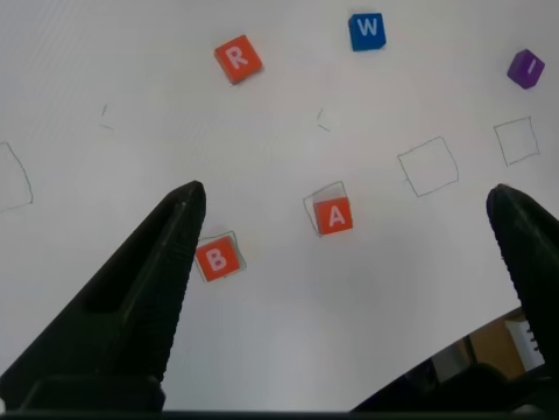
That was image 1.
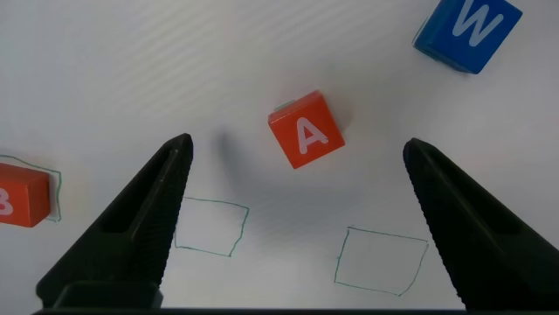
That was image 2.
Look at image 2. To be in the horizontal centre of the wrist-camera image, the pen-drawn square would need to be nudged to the left.
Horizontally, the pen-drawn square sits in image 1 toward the right.
